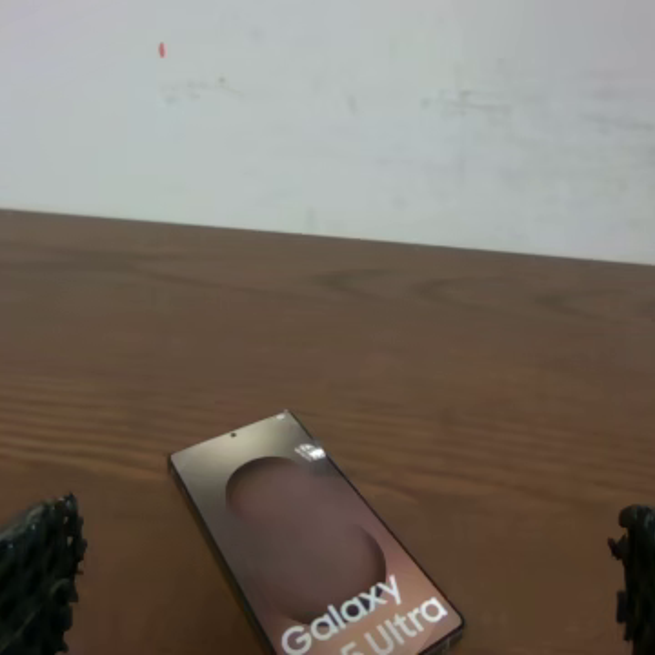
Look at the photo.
Question: how much sideways and how much vertical for the gripper to target the phone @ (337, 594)
Answer: Left 0.5 inches and down 5.8 inches

